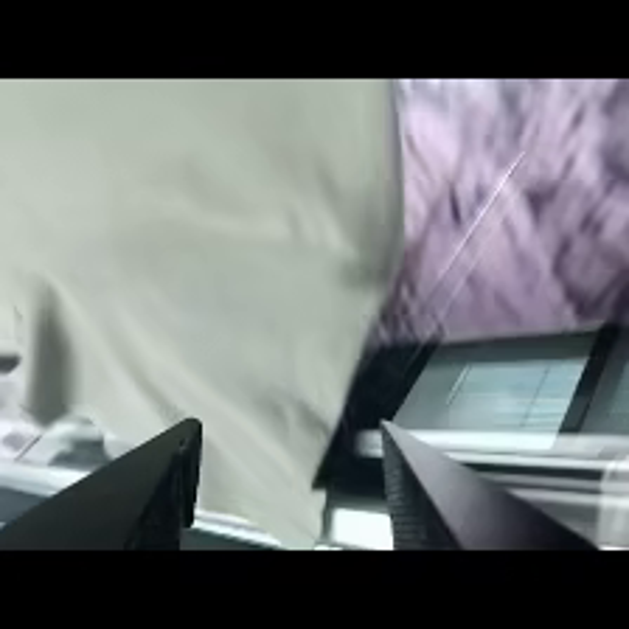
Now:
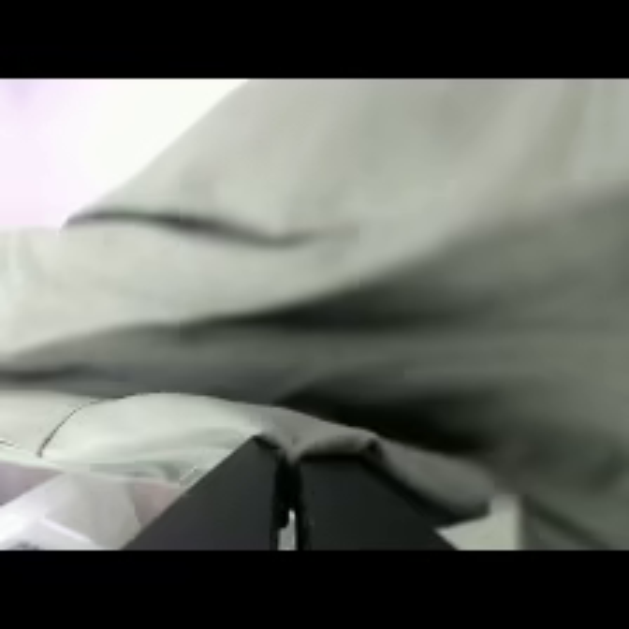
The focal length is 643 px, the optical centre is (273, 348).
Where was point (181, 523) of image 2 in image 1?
on the gripper
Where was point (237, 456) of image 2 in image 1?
on the gripper
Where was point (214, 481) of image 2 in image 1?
on the gripper
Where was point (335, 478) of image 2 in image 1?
on the gripper
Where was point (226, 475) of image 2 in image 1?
on the gripper
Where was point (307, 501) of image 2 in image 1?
on the gripper
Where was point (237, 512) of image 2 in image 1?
on the gripper
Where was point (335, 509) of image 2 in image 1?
on the gripper
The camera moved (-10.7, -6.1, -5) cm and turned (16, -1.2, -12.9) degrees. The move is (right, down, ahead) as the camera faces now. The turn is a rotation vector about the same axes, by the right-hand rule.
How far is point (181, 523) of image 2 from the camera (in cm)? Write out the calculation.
Match in image 1: it moves with the camera, so can't triangulate
Estimated depth ≈ 10.6 cm
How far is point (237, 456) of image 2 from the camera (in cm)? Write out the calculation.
Match in image 1: it moves with the camera, so can't triangulate
Estimated depth ≈ 13.7 cm
